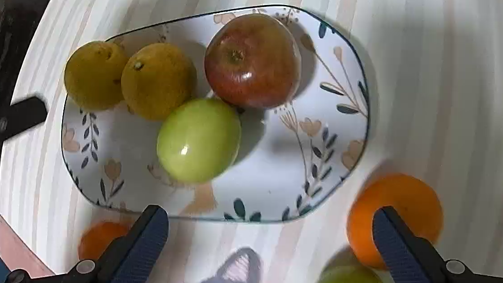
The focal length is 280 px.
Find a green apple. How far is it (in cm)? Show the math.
Pixel: (197, 144)
Edges: (198, 99), (198, 182)
Apparent size = 182 − 99 = 83 px
Real size ≈ 5.3 cm
Distance = focal length × real size ÷ apparent size = 280 × 5.3 ÷ 83 = 17.9 cm
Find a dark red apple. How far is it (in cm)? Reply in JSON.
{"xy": [252, 63], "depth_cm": 15.7}
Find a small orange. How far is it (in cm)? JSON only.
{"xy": [95, 242], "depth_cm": 18.1}
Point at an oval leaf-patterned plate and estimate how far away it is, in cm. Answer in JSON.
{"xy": [299, 148], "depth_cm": 20.0}
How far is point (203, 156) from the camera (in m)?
0.16
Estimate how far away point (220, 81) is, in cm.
16.7
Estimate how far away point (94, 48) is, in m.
0.18
